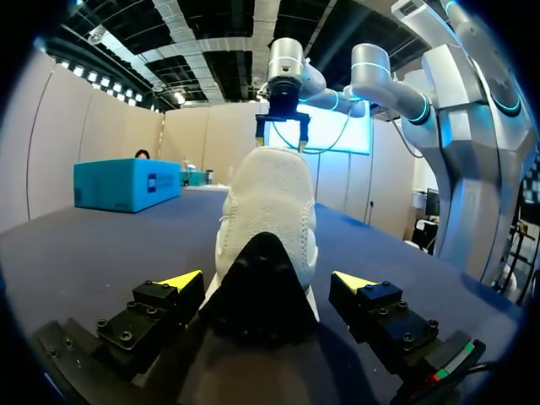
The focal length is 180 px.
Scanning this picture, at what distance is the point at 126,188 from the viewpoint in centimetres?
34.7

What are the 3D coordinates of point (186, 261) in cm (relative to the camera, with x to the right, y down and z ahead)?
(-10.1, 6.7, 19.7)

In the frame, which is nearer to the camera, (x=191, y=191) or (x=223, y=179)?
(x=191, y=191)

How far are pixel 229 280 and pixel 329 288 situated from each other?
127 mm

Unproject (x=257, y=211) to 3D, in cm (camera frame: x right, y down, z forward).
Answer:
(-0.5, 0.2, 9.1)

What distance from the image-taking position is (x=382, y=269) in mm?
203

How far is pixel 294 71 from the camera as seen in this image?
1.181 ft

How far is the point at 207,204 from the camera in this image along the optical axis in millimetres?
572

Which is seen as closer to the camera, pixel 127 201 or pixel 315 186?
pixel 127 201

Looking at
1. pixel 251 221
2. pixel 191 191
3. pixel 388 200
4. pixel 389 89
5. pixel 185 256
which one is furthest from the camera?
pixel 388 200

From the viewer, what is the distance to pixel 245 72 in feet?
12.377

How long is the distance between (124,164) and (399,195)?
2.957 metres

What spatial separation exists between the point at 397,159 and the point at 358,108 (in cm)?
204.1

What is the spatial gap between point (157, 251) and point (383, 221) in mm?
2756

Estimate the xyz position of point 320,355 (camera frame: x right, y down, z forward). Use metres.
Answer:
(0.034, 0.098, 0.084)

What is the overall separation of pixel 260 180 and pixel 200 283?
7.4 cm

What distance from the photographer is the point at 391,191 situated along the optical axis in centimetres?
215.7

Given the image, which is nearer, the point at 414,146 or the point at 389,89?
the point at 389,89

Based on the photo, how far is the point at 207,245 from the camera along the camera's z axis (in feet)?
0.840

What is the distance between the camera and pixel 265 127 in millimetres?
420

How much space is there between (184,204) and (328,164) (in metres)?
1.986

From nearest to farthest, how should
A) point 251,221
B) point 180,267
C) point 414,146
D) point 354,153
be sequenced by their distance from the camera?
1. point 251,221
2. point 180,267
3. point 414,146
4. point 354,153

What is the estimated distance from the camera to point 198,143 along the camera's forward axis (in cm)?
230.2
